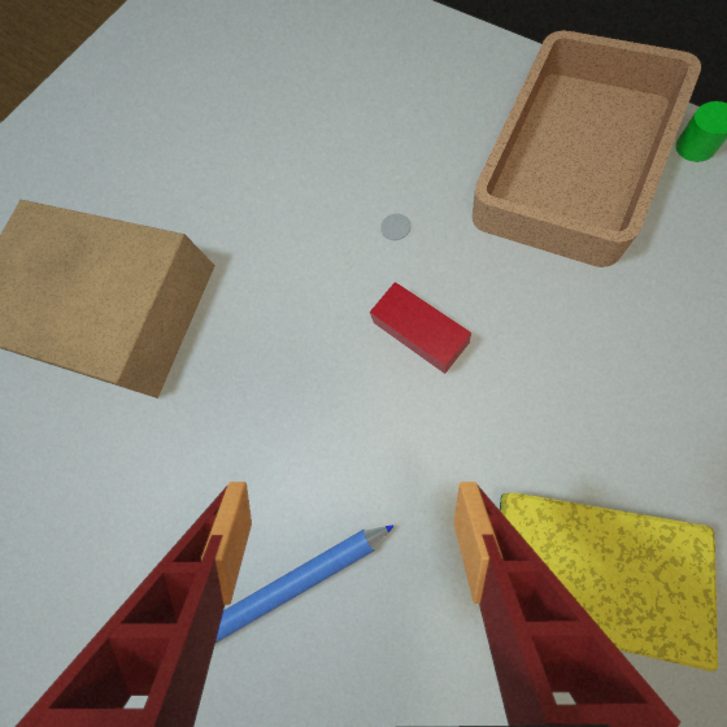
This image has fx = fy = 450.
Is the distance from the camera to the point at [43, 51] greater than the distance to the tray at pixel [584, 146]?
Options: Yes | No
Yes
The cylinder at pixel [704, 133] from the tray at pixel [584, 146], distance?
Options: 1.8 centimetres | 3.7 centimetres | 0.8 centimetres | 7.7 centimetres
7.7 centimetres
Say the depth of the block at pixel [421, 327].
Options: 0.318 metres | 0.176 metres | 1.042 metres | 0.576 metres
0.318 metres
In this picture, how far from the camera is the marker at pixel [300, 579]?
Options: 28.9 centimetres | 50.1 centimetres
28.9 centimetres
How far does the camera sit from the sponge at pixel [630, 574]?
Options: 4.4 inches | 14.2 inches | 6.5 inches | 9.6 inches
9.6 inches
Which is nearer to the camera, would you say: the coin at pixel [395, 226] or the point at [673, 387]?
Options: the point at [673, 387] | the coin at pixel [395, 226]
the point at [673, 387]
